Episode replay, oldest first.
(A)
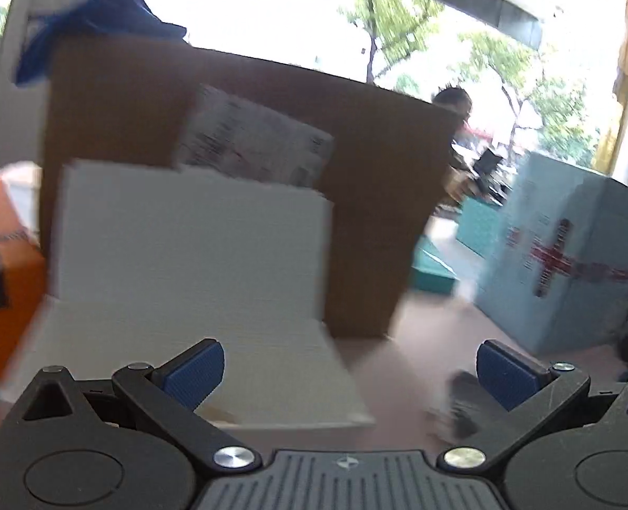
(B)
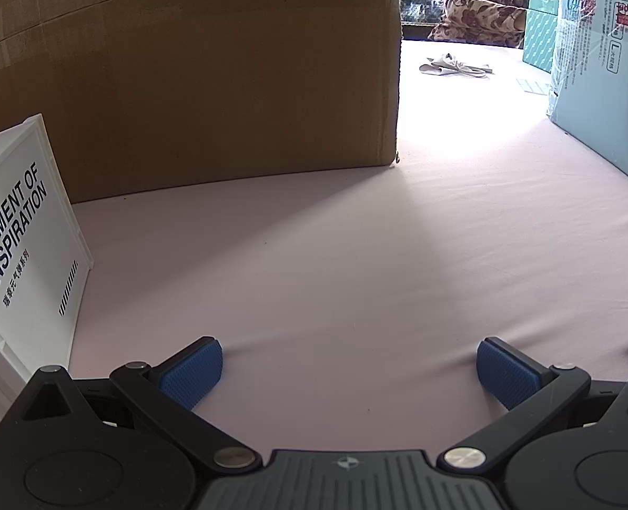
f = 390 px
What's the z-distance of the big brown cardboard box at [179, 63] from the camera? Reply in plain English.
It's roughly 21.6 centimeters from the lens.
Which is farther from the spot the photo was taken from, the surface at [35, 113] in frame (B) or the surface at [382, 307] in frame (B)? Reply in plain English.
The surface at [35, 113] in frame (B), I'd say.
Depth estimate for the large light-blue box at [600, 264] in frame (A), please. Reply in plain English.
46.8 centimeters.
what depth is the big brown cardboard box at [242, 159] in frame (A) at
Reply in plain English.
Somewhere near 34.6 centimeters.
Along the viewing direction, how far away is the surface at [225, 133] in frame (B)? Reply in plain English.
That's 25.3 centimeters.
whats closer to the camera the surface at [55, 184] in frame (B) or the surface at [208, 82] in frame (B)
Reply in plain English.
The surface at [55, 184] in frame (B).
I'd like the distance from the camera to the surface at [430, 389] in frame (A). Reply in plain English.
Estimated at 40.3 centimeters.
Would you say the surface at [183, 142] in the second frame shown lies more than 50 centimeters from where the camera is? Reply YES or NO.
NO.
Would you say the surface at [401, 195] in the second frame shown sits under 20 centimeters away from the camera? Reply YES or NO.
NO.
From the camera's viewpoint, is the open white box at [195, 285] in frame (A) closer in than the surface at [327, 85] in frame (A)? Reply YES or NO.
YES.
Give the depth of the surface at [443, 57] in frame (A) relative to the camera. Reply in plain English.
The depth is 348.8 centimeters.
